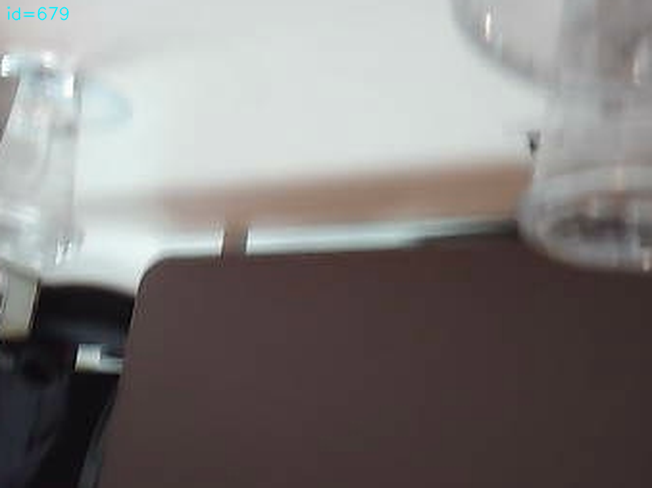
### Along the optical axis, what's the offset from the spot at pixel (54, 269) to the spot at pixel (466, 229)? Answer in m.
roughly -0.312 m

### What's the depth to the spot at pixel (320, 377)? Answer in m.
roughly 0.748 m

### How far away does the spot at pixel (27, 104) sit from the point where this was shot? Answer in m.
roughly 0.550 m

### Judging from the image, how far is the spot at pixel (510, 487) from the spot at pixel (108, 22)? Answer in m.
roughly 0.426 m

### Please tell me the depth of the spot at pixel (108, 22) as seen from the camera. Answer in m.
roughly 0.518 m

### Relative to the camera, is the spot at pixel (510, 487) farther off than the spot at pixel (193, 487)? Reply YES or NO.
NO

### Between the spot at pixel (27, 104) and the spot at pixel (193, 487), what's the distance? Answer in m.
roughly 0.372 m

